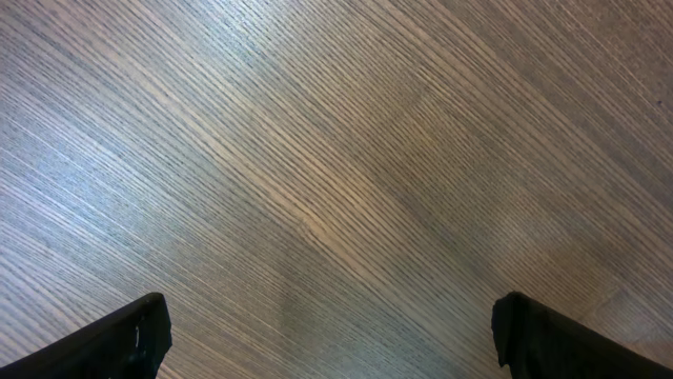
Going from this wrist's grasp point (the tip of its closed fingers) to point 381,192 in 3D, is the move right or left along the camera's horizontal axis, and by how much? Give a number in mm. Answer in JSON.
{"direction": "right", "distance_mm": 23}

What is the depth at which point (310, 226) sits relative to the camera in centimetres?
18.6

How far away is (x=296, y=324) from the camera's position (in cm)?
20.1

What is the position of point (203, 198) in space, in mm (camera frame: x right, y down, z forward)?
(-72, 4, 181)

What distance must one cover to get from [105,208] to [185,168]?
0.051 metres

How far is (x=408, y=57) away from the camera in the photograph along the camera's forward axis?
165 mm

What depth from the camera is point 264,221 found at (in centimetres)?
18.5

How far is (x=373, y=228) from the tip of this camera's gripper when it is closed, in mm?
94

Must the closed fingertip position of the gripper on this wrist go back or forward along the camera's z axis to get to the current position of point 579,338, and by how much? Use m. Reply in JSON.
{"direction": "back", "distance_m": 0.028}

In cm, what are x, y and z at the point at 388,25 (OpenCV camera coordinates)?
(2.4, -7.8, 16.2)

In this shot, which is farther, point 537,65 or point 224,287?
point 224,287

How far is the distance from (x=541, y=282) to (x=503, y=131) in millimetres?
92

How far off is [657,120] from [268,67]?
19.9cm

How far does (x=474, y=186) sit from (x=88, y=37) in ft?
0.675

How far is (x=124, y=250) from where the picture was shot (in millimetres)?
188

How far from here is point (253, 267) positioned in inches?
7.54

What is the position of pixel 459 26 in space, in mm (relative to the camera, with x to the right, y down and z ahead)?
(57, -78, 162)

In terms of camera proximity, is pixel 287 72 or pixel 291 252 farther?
pixel 291 252

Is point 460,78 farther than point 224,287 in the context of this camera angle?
No

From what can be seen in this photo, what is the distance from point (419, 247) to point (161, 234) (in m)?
0.142

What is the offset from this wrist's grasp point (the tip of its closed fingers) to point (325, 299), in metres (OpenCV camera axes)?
(-0.007, 0.029, 0.101)

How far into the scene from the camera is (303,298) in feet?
0.644

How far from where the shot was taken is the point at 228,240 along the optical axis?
0.188m

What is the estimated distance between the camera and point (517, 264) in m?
0.192

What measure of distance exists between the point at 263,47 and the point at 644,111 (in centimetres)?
19.4
